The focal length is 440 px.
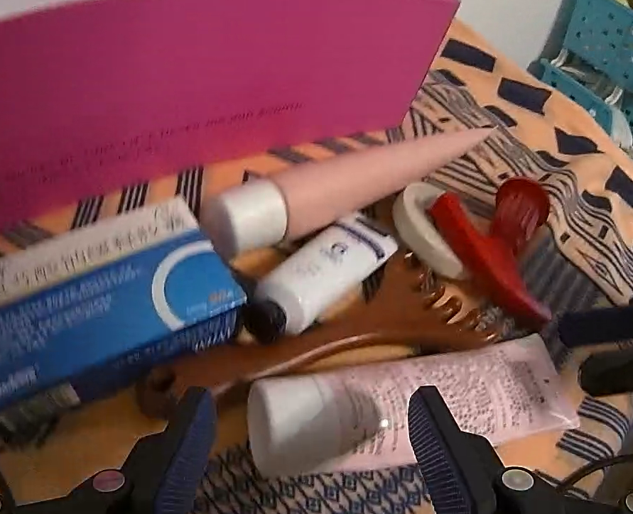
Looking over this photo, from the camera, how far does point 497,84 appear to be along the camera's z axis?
0.404 metres

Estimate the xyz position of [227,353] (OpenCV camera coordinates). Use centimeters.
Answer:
(-3.2, 3.4, 15.2)

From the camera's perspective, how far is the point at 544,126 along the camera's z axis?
38.0 centimetres

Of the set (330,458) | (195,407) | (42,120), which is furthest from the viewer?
(42,120)

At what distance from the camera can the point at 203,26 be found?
159 millimetres

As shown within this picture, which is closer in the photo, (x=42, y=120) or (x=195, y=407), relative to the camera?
(x=195, y=407)

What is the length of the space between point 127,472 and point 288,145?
211 mm

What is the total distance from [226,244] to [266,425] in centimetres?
7.5

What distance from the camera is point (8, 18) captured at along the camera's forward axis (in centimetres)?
10.7

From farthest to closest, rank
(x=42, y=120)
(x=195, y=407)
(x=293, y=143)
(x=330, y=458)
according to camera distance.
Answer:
(x=293, y=143) > (x=42, y=120) > (x=330, y=458) > (x=195, y=407)

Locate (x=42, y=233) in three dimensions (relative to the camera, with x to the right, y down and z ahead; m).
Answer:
(-0.131, -0.013, 0.179)

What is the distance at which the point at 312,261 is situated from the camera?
17.5 centimetres

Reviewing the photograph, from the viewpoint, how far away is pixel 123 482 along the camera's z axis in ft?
0.234

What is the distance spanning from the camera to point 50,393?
119 mm

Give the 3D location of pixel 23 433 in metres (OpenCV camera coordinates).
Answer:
(-0.105, 0.062, 0.122)

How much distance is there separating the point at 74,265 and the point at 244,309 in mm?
67

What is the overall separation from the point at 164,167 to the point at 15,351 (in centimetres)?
12.4

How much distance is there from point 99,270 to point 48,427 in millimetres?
61

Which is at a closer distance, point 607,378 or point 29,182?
point 607,378

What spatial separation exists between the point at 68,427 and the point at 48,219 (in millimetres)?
107

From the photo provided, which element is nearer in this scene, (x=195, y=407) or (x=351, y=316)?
(x=195, y=407)

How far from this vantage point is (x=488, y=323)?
0.197 m

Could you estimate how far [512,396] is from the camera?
15.7 cm
